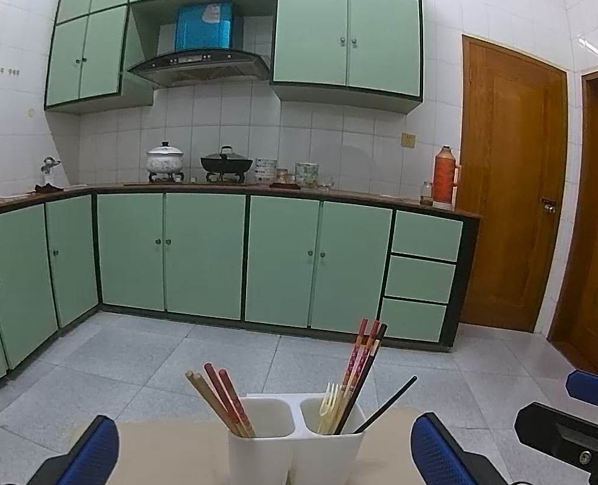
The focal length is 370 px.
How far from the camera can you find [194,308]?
196.7cm

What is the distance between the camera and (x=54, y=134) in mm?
2066

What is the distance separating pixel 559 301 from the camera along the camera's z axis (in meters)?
2.13

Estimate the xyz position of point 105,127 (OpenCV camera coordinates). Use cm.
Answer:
(-138.1, -91.8, 234.1)

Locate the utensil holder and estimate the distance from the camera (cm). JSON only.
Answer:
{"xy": [295, 458], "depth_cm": 33.4}

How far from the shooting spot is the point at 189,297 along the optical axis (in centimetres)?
195.3

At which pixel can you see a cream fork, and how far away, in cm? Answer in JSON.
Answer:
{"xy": [329, 406], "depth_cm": 39.1}

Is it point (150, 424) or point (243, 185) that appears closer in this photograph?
point (150, 424)

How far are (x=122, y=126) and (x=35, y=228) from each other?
121.4 cm

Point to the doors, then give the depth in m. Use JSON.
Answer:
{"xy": [512, 182], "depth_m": 2.169}

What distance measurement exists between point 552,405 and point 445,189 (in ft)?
4.19

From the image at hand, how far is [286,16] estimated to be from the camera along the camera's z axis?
1706mm

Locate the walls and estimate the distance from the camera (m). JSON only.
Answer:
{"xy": [324, 117], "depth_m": 2.224}

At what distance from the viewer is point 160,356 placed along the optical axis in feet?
5.17

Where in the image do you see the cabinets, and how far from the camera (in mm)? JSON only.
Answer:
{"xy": [205, 253], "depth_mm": 1897}

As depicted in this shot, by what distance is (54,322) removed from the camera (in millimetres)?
1546

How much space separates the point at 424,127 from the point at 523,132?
74.0 centimetres

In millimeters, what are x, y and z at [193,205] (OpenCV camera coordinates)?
(-544, -204, 1853)

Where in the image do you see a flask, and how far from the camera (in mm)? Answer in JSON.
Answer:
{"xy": [444, 176], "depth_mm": 1877}

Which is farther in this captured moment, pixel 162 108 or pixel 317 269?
pixel 162 108

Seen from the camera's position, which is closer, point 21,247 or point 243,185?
point 21,247

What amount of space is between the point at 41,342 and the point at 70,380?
1.106ft

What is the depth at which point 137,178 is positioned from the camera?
2392mm
